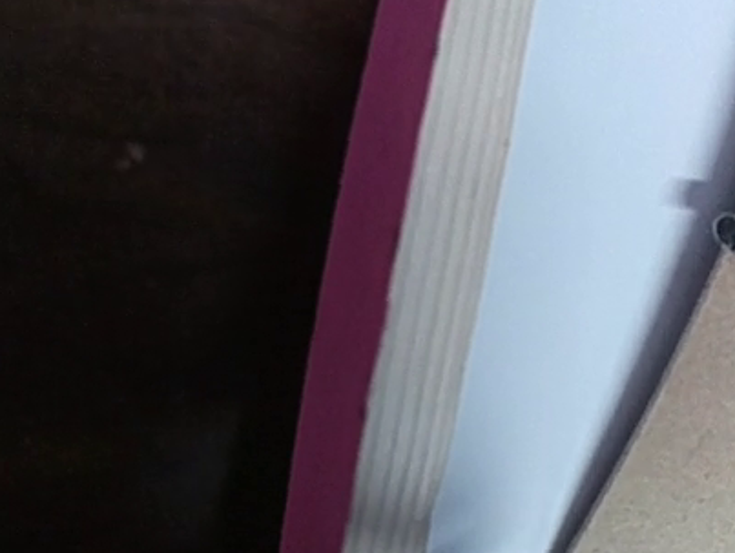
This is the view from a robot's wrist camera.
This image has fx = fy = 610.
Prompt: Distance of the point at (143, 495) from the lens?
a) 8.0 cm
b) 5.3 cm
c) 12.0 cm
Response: a)

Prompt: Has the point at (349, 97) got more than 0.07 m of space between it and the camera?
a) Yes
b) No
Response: a)

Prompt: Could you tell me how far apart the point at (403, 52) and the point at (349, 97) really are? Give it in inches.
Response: 0.5 in

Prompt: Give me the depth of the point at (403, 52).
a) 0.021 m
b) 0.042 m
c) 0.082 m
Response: c)

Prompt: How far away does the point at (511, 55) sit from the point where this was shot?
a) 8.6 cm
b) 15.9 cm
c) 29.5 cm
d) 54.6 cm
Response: a)

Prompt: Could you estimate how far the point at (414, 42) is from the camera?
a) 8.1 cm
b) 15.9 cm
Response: a)

